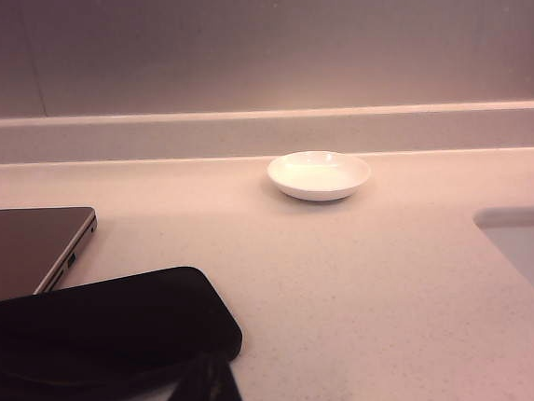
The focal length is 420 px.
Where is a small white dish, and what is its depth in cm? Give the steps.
Location: (320, 174)
Edge pixels: (267, 176), (369, 176)
Apparent size = 369 - 267 = 102 px
Real size ≈ 9.9 cm
Depth = focal length * real size / apparent size = 420 * 9.9 / 102 = 40.8 cm
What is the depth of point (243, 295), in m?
0.285
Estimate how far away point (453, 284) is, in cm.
29.0
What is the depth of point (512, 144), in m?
0.516
